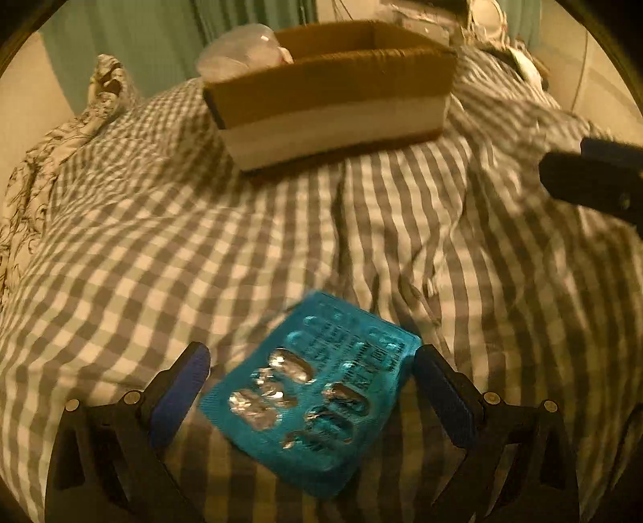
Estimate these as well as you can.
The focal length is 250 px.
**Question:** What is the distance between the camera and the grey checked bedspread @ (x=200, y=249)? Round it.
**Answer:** Relative to the camera, the grey checked bedspread @ (x=200, y=249) sits at a depth of 15 cm.

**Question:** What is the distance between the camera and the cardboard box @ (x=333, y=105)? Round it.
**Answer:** Relative to the camera, the cardboard box @ (x=333, y=105) sits at a depth of 16 cm.

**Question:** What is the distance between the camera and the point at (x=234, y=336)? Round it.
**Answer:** Relative to the camera, the point at (x=234, y=336) sits at a depth of 11 cm.

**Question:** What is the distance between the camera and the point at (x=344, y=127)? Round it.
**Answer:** Relative to the camera, the point at (x=344, y=127) sits at a depth of 18 cm.

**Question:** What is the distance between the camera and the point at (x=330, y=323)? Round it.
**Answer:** Relative to the camera, the point at (x=330, y=323) sits at a depth of 12 cm.

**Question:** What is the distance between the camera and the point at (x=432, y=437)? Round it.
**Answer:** Relative to the camera, the point at (x=432, y=437) sits at a depth of 8 cm.

